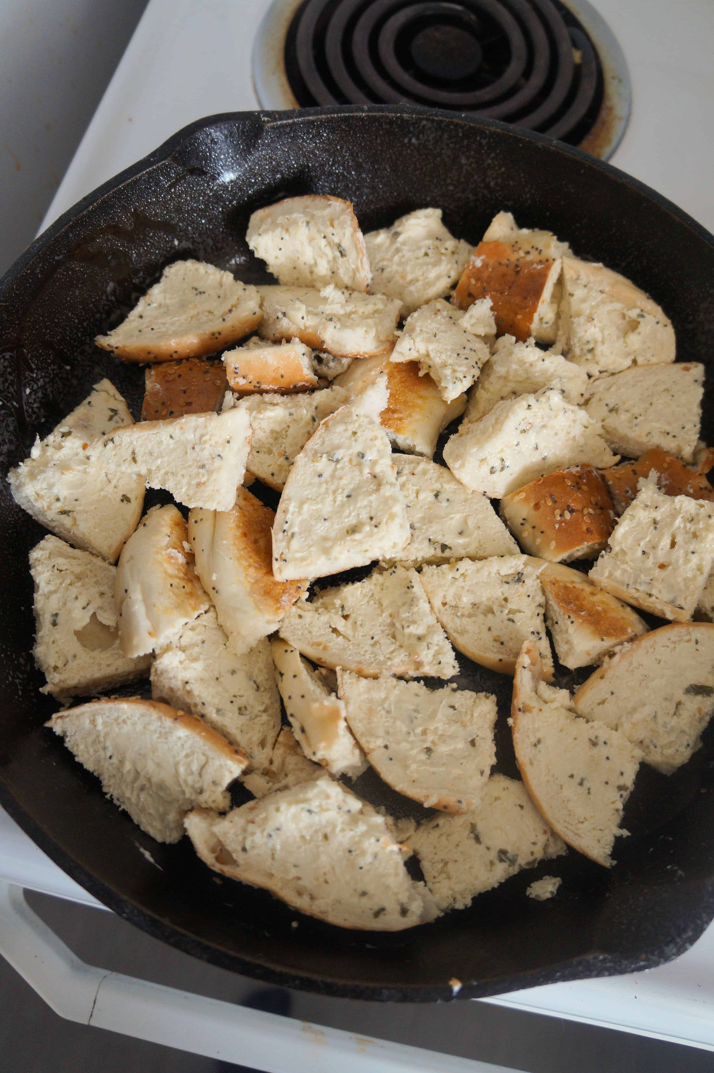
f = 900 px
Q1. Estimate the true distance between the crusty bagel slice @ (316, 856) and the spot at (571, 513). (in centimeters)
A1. A straight line from the crusty bagel slice @ (316, 856) to the spot at (571, 513) would be 17 cm long.

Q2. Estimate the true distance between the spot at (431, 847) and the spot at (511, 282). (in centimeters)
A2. A straight line from the spot at (431, 847) to the spot at (511, 282) would be 24 cm long.

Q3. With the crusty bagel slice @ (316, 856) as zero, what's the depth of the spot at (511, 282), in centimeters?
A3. The distance from the camera to the spot at (511, 282) exceeds that to the crusty bagel slice @ (316, 856) by 9 cm.

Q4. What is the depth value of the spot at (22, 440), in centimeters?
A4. The distance between the lens and the spot at (22, 440) is 37 cm.

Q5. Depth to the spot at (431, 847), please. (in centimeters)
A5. The spot at (431, 847) has a depth from the camera of 33 cm.

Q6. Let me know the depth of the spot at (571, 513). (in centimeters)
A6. The spot at (571, 513) lies at roughly 37 cm from the camera.

